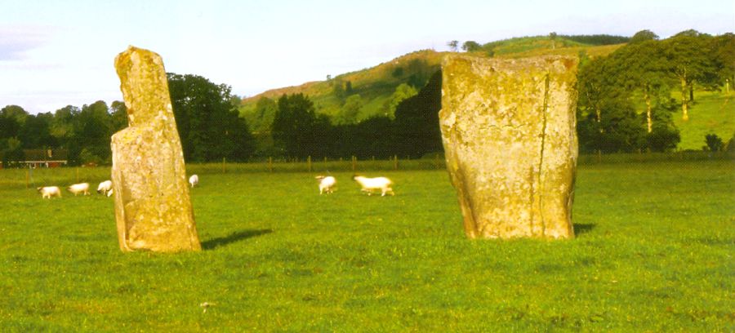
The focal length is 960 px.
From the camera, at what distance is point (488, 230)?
1741 centimetres

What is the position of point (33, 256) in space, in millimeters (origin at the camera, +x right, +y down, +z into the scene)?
(-6282, 1695, 17969)

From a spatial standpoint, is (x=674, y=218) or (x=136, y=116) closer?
(x=136, y=116)

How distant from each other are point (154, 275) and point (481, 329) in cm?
630

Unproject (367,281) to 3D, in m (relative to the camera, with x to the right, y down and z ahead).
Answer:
(0.01, 1.69, 13.99)

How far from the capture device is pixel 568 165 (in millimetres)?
17328

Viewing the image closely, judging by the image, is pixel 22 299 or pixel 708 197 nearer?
pixel 22 299

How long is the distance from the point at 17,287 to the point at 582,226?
1223 centimetres

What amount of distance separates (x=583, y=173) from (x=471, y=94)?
119 ft

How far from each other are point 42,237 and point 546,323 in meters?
14.6

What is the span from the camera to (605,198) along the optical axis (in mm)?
31797

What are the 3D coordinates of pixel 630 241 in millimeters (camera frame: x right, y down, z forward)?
(4625, 1326, 16797)

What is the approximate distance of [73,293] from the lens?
13742 mm

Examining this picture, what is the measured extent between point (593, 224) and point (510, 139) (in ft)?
18.5

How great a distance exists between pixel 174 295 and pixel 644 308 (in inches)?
248

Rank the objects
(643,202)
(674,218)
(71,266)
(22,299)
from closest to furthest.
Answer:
1. (22,299)
2. (71,266)
3. (674,218)
4. (643,202)

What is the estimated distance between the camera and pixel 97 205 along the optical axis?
34906mm

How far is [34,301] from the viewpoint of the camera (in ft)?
43.1

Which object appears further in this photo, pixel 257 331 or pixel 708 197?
pixel 708 197

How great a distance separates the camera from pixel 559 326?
35.7 feet

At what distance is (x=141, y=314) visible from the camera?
12203 mm

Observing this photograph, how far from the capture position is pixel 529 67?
1747 centimetres

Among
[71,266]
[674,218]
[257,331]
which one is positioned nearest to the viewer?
[257,331]
